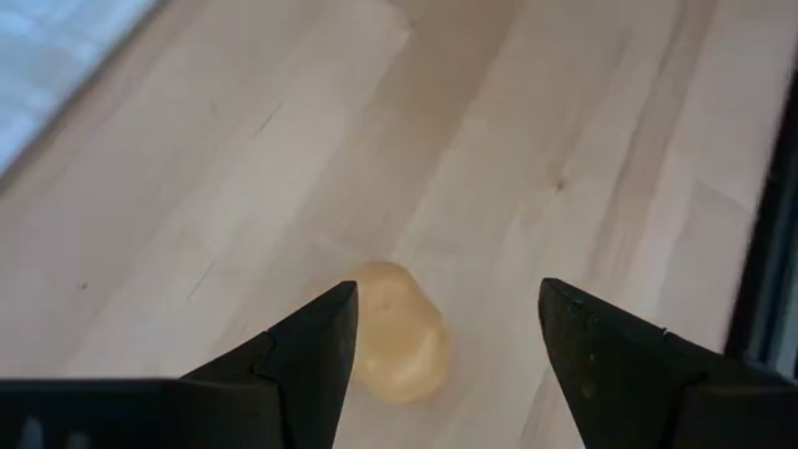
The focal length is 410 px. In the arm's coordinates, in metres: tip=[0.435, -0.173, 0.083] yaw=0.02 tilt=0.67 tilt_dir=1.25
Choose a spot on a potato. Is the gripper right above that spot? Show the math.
Potato: pixel (398, 331)
Spot straight below the gripper: (399, 312)
Gap right in the picture ≈ 0.000 m
Gap up in the picture ≈ -0.007 m
Picture right, in the arm's axes = (cos(yaw), sin(yaw)) = (cos(0.02), sin(0.02)) = (1.000, 0.020)
Picture up, in the arm's axes = (-sin(yaw), cos(yaw)) = (-0.020, 1.000)
Move = gap right · picture right + gap up · picture up = 0.000 · (1.000, 0.020) + (-0.007) · (-0.020, 1.000) = (0.000, -0.007) m
Target = tip + move = (0.435, -0.173) + (0.000, -0.007) = (0.435, -0.180) m
Length of the move = √(0.000² + (-0.007)²) = 0.007 m
Lined up (within 0.02 m)? 0.007 < 0.02, so yes
